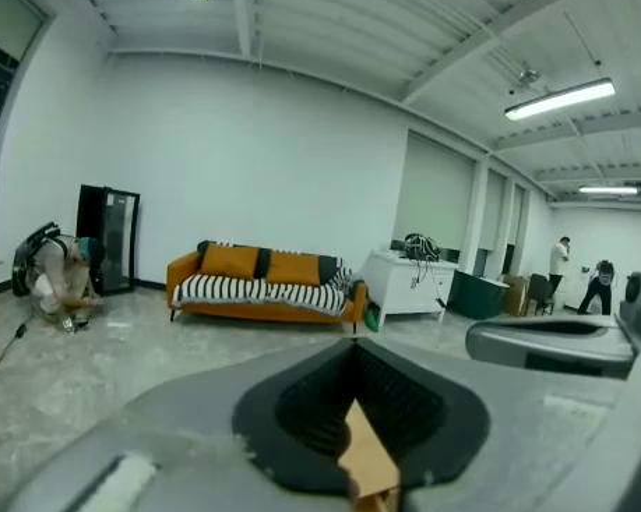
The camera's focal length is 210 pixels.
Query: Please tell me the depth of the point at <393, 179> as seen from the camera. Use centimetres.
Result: 235.1 cm.
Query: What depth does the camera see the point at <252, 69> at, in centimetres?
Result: 178.3 cm.
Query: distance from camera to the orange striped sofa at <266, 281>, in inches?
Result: 76.8 in.
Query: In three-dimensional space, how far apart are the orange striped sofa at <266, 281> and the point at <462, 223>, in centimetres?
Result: 295.2 cm.
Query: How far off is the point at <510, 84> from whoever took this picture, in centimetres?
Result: 119.6 cm.
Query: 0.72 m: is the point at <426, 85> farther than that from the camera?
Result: Yes.
